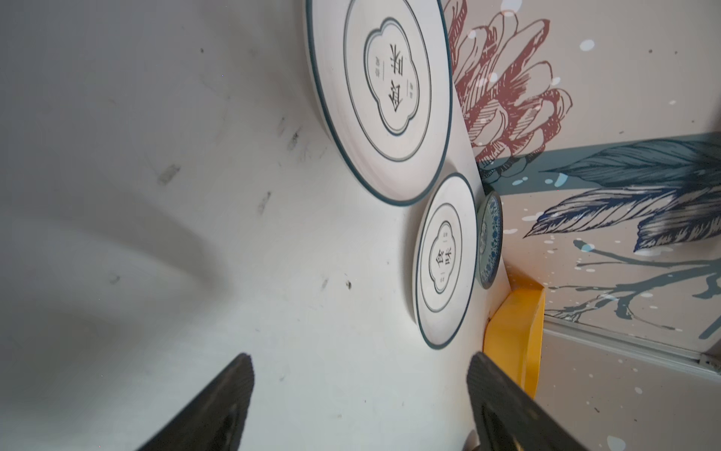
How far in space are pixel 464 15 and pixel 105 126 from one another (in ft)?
1.019

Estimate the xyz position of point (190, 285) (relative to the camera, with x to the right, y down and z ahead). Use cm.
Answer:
(-6.8, 2.5, 10.1)

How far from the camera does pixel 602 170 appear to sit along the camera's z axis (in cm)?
34.5

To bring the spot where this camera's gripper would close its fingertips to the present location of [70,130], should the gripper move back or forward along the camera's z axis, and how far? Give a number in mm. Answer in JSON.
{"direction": "back", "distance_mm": 20}

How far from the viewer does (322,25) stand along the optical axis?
0.140m

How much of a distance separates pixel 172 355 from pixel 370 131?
158 millimetres

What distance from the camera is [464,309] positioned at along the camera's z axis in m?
0.327

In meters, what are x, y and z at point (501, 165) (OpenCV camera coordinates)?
(0.223, -0.080, 0.396)

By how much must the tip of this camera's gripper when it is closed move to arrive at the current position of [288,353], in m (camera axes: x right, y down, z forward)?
(-0.039, 0.018, 0.047)

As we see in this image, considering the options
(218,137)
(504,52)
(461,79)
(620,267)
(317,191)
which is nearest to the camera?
(218,137)

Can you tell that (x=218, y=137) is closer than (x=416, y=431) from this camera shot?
Yes

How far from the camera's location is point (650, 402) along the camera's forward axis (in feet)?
1.981

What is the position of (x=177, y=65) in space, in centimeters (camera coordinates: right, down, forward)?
(-6.7, -5.3, 9.4)

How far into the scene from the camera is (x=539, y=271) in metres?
0.612

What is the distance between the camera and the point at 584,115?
29.7 centimetres

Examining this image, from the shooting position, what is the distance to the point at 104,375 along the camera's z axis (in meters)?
0.084

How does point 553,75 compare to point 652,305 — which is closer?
point 553,75

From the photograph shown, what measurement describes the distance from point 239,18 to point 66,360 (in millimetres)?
132

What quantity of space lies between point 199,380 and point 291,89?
0.437 feet

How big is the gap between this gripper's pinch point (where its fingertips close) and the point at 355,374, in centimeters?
11.2

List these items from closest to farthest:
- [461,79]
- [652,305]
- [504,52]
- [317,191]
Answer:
[317,191] → [504,52] → [461,79] → [652,305]

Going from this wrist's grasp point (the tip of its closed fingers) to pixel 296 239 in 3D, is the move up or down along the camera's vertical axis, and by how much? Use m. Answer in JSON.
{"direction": "up", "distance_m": 0.041}

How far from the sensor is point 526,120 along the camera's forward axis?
32.7cm

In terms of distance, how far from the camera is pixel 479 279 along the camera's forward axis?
0.404 metres

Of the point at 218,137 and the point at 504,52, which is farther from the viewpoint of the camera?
the point at 504,52

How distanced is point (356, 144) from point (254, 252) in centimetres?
9.4

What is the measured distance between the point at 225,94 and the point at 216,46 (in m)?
0.017
